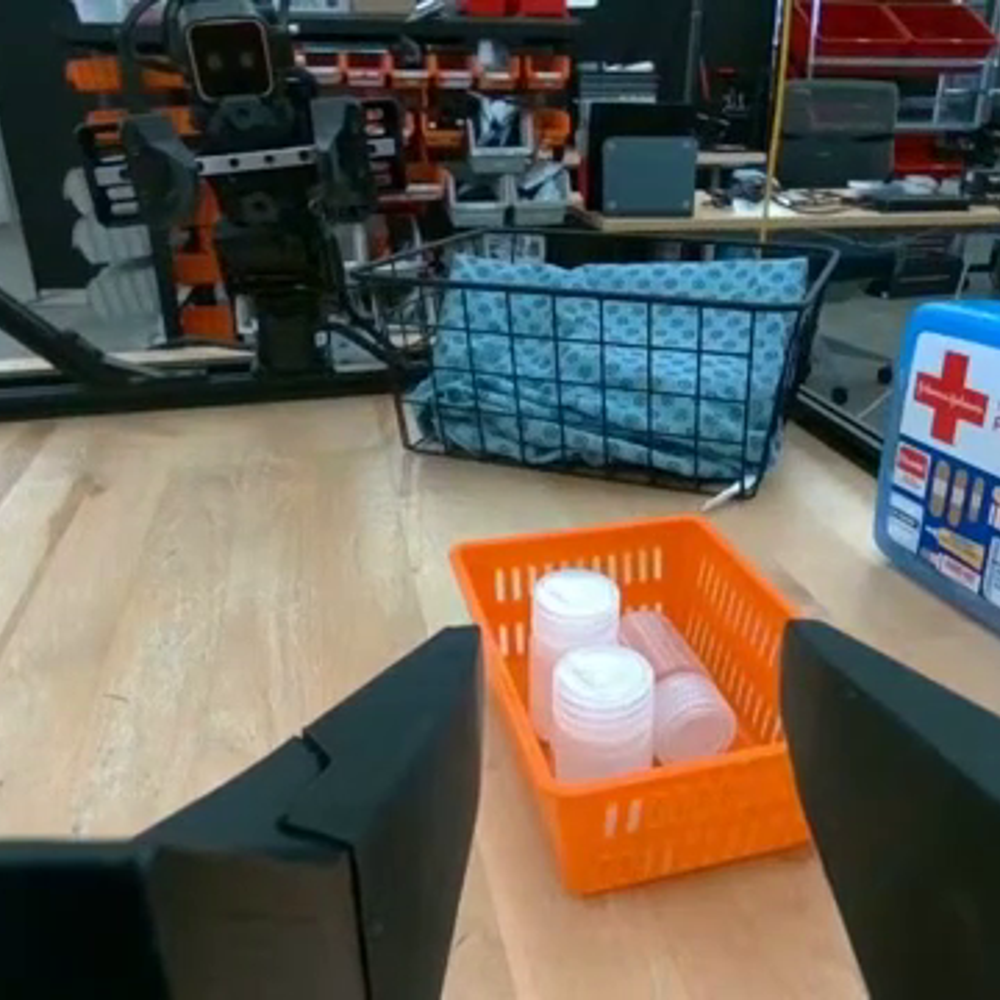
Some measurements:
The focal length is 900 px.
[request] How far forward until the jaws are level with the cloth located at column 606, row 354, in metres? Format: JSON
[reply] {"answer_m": 0.438}
